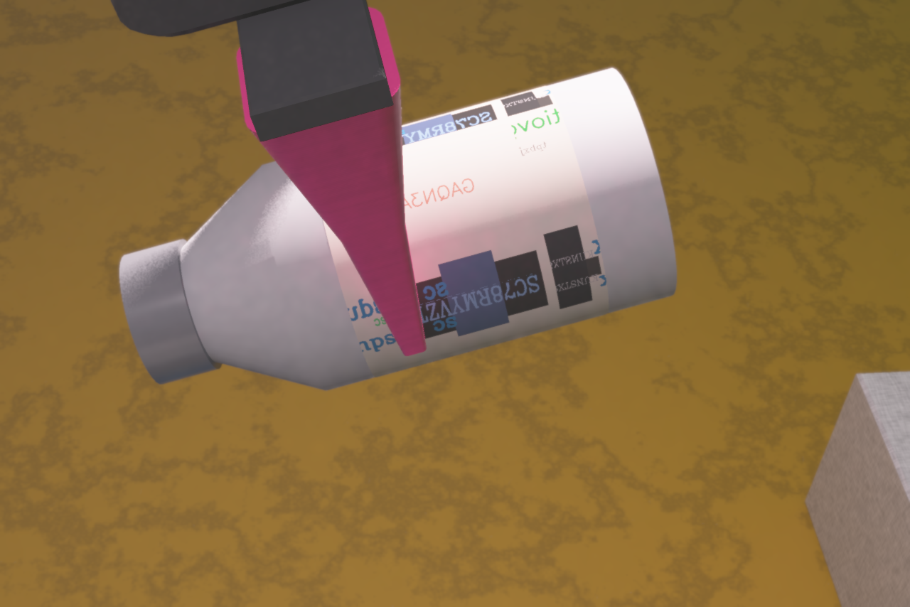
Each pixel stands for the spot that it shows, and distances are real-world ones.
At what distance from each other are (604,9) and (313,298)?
7.660ft

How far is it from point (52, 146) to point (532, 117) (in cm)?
199.8

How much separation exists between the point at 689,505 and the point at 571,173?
4.831 feet

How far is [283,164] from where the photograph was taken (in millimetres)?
200

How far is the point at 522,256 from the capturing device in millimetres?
261

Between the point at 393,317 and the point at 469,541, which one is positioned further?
the point at 469,541

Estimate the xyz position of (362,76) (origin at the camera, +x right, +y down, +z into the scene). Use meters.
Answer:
(-0.013, -0.033, 0.185)

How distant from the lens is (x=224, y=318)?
0.883ft

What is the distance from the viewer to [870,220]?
2.094 metres

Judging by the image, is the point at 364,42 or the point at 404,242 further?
the point at 404,242

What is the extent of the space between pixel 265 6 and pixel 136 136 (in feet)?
6.700

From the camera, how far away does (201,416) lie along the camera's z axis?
174.3 cm

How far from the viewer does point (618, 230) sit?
261 mm

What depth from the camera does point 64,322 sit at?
185.4 cm

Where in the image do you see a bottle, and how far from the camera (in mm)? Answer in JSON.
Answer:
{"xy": [481, 238], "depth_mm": 260}

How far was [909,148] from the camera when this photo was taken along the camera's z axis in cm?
223.5

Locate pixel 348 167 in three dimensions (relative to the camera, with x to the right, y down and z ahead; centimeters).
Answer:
(-1.7, -2.2, 20.4)
